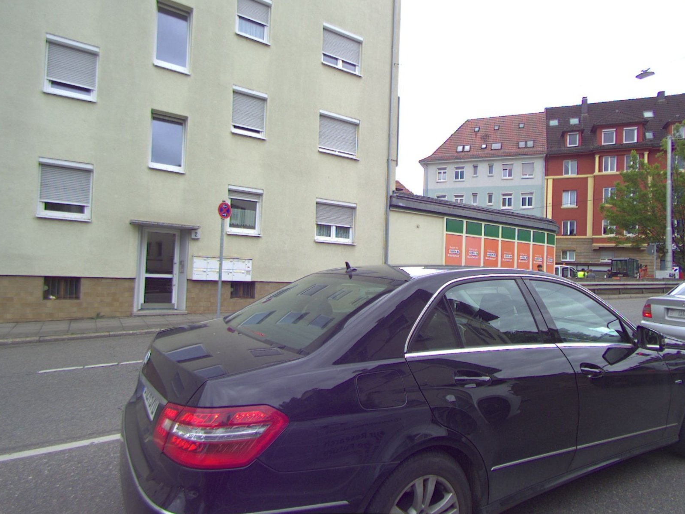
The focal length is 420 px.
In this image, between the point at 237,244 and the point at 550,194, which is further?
the point at 550,194

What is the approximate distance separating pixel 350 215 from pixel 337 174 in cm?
146

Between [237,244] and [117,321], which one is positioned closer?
[117,321]

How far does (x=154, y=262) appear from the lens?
1428cm

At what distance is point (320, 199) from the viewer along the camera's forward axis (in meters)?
14.3

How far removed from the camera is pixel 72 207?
10774 mm

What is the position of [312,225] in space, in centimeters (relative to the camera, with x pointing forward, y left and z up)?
(1410, 99, 101)

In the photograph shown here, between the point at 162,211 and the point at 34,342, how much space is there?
15.1ft

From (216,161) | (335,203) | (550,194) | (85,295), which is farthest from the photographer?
(550,194)

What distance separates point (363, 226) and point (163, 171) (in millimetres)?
6764

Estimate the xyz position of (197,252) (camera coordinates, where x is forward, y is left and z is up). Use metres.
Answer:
(12.02, 4.10, 0.11)

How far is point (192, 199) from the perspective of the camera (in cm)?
1203

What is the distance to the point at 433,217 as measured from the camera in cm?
1706

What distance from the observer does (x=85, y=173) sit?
10.8 meters

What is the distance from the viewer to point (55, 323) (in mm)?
9665

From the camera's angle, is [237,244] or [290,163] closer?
[237,244]

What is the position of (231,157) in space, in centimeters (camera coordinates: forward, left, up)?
(1265, 331, 284)

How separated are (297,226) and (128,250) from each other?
494 centimetres

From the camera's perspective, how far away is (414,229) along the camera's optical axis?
54.2 feet

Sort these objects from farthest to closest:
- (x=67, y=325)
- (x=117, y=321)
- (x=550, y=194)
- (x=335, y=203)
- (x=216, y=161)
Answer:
(x=550, y=194)
(x=335, y=203)
(x=216, y=161)
(x=117, y=321)
(x=67, y=325)

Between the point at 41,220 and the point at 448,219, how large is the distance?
13684 millimetres

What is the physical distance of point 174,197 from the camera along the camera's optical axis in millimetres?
11781

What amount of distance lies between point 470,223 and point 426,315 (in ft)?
50.6
